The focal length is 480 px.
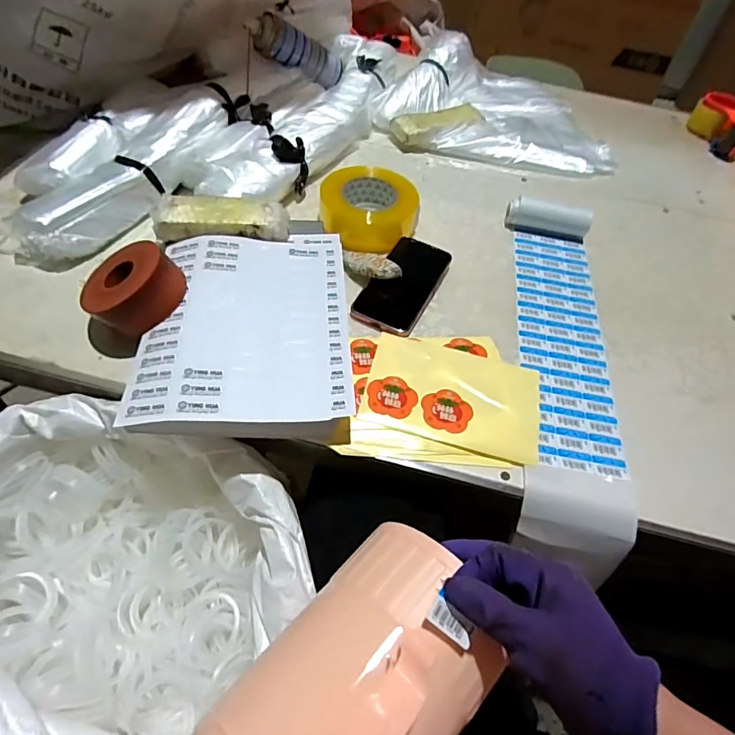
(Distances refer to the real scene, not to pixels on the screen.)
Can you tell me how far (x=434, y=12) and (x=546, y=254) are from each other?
149.9 centimetres

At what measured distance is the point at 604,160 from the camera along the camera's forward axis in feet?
2.771

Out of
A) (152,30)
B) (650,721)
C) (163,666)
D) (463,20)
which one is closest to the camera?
(650,721)

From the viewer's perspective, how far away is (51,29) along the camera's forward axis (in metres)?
0.686

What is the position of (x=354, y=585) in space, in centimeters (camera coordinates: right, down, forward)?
(-0.9, 15.2, 33.5)

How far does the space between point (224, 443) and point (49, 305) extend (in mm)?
262

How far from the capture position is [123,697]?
450 millimetres

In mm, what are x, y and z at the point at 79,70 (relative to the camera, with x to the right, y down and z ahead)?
(-450, -464, 750)

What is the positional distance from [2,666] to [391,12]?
200.6 cm

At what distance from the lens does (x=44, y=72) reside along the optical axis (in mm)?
733

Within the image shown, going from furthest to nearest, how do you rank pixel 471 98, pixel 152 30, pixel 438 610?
pixel 471 98, pixel 152 30, pixel 438 610

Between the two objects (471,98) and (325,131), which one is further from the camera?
(471,98)

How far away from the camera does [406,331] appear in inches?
22.93

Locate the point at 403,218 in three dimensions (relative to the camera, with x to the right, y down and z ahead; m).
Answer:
(0.049, -0.206, 0.663)

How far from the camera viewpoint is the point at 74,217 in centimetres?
58.1

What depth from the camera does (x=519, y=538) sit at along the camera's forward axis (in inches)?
18.80

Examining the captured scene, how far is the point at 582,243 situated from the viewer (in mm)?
723

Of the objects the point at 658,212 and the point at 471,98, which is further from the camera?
the point at 471,98

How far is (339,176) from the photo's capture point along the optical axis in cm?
64.4

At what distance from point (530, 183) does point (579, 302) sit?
0.273 meters

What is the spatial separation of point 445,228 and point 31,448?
0.593 m

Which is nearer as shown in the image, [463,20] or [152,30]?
[152,30]

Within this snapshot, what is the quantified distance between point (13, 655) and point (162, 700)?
0.139 metres
